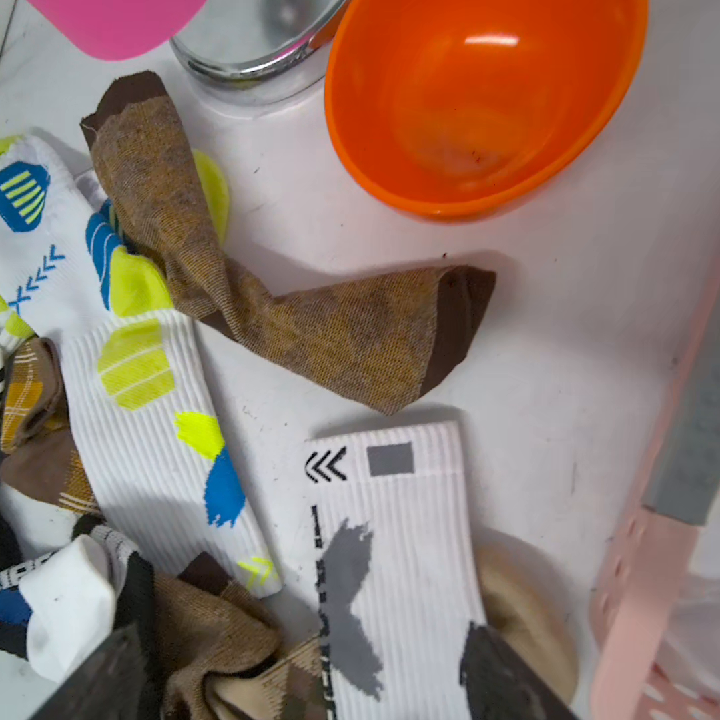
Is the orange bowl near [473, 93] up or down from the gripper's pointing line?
up
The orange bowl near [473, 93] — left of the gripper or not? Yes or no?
no
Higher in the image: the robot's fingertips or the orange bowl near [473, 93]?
the orange bowl near [473, 93]
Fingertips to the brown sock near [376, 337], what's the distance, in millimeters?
about 144 mm
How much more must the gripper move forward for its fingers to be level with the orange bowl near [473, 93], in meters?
about 0.178 m
